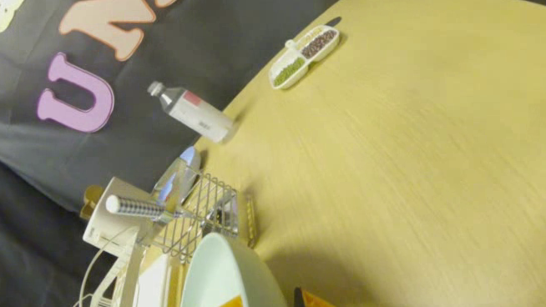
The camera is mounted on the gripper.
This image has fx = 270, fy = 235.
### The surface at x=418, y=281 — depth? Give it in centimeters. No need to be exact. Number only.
12

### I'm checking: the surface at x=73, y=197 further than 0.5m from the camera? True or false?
true

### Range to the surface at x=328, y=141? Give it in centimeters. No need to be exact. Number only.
28

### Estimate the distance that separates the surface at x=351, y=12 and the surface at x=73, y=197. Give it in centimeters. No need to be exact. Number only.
129

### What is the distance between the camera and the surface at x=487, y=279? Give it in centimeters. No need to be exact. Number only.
9

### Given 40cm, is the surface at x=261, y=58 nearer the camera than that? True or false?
false

